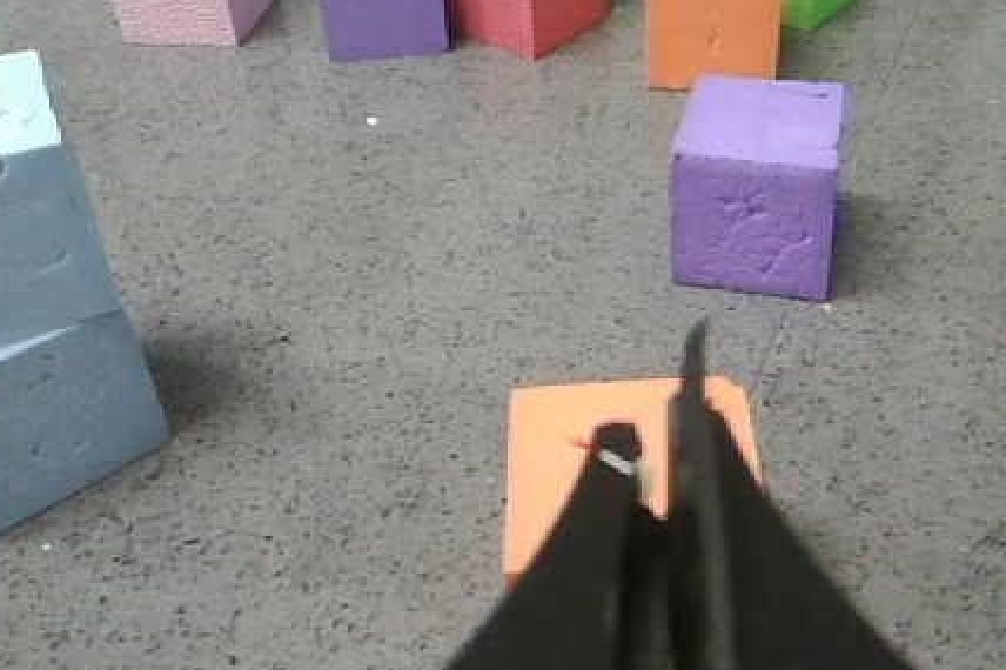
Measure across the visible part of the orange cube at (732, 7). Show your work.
Actual span ≈ 6.1 cm
Edge pixels: (647, 7), (781, 7)
Span in the image = 781 - 647 = 134 px
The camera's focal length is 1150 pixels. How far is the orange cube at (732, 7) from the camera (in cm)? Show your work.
Depth = focal length · actual span / span in the image = 1150 · 6.1 / 134 = 52.4 cm
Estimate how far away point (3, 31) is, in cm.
62.1
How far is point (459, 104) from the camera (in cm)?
55.1
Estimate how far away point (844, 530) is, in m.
0.344
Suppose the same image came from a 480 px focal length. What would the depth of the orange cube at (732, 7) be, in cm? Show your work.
Depth = focal length · actual span / span in the image = 480 · 6.1 / 134 = 21.9 cm
